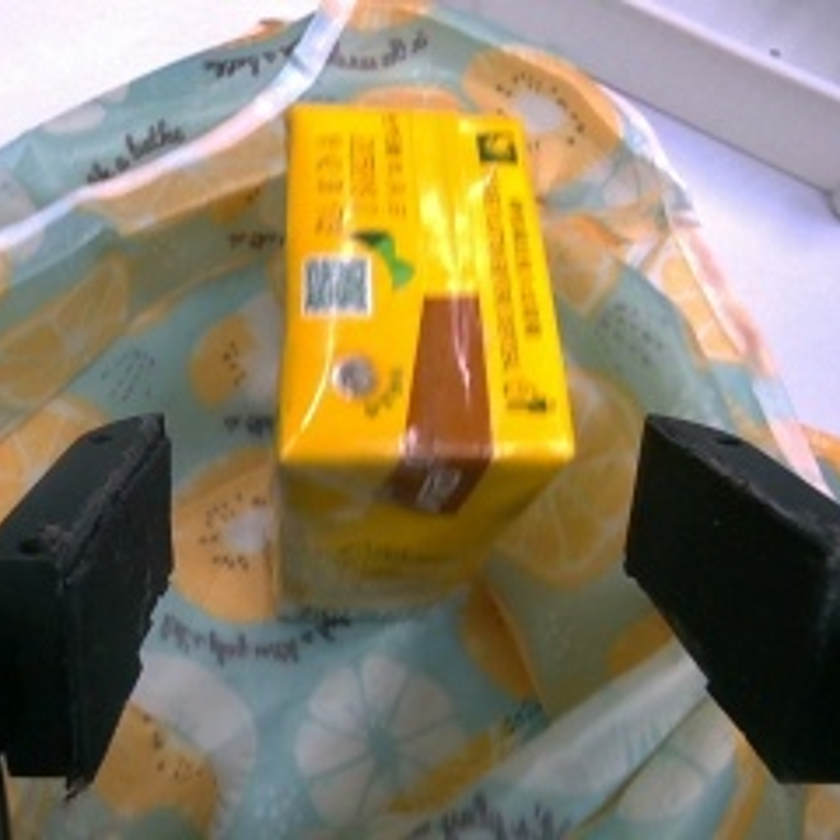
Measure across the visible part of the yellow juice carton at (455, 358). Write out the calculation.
Physical span ≈ 3.8 cm
Edge pixels: (285, 358), (561, 358)
Span in pixels = 561 - 285 = 276 px
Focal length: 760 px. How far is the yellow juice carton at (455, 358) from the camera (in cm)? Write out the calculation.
Depth = focal length * physical span / span in pixels = 760 * 3.8 / 276 = 10.5 cm
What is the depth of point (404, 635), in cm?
19.3
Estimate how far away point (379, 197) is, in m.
0.114
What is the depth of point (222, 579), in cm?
19.6
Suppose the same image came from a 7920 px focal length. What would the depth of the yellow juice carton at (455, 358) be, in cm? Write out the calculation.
Depth = focal length * physical span / span in pixels = 7920 * 3.8 / 276 = 109.0 cm
